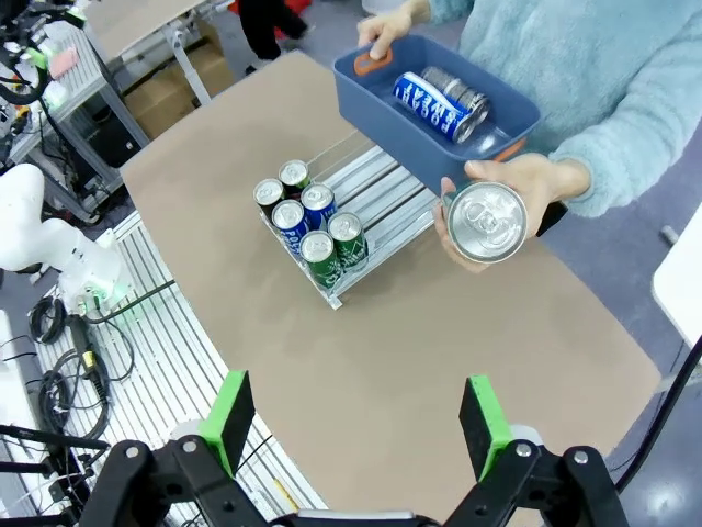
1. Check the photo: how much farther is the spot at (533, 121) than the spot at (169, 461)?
~16.6 inches
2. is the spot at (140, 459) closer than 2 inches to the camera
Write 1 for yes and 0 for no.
0
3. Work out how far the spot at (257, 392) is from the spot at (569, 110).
~27.6 inches
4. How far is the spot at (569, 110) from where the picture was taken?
~20.6 inches
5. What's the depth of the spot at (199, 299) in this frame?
~28.6 inches
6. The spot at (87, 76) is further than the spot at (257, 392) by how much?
~28.6 inches
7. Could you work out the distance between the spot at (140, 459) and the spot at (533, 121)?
~23.7 inches
